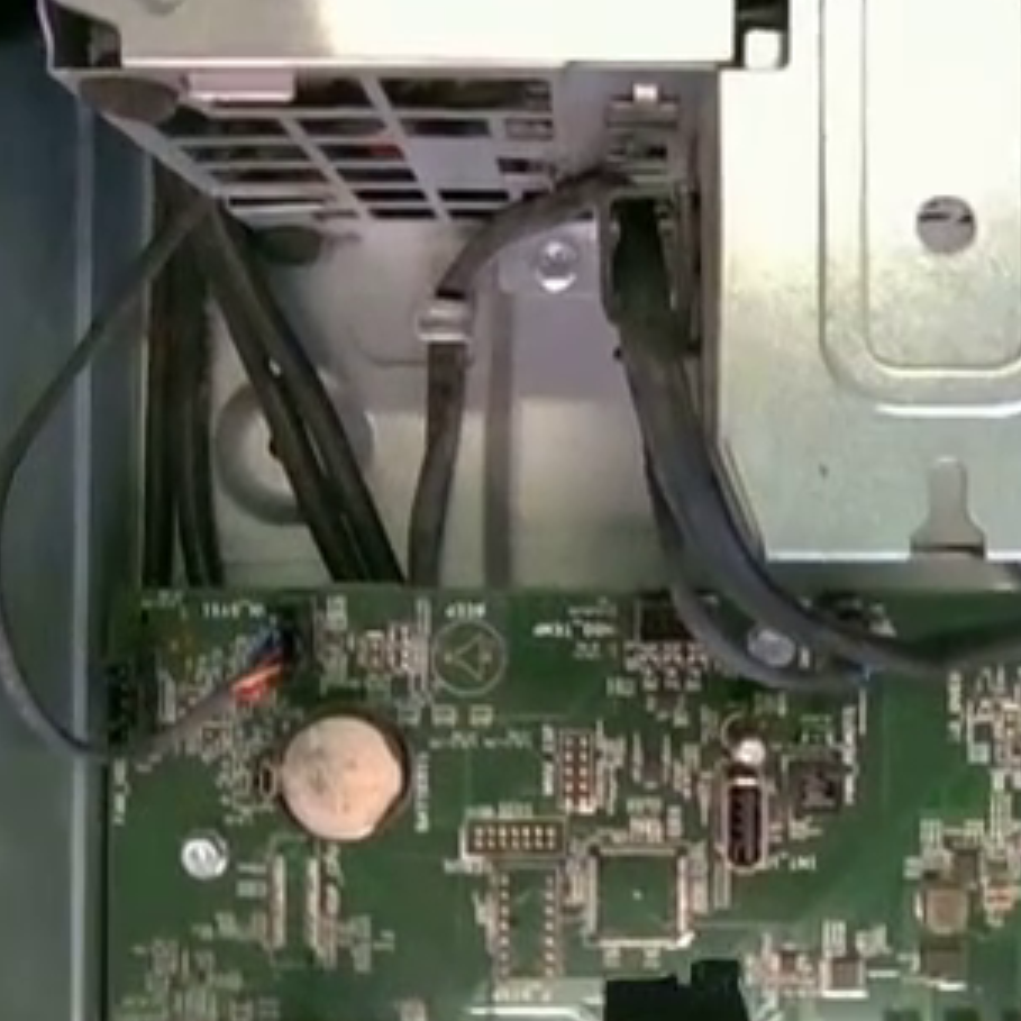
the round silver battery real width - 2 cm
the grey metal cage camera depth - 14 cm
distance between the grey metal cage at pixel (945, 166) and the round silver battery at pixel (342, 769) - 13 cm
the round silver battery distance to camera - 22 cm
